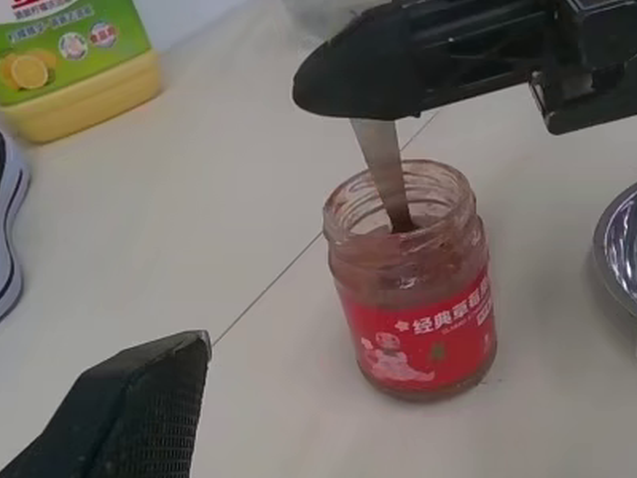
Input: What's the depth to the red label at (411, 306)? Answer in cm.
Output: Around 20.7 cm.
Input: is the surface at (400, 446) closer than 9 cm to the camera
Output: No.
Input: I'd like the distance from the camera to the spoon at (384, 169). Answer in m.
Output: That's 0.210 m.
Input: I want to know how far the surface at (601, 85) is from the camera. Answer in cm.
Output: It's roughly 16.9 cm from the lens.
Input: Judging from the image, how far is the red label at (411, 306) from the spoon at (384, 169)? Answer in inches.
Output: Just about 1.8 in.
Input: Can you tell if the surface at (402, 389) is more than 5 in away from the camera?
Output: Yes.
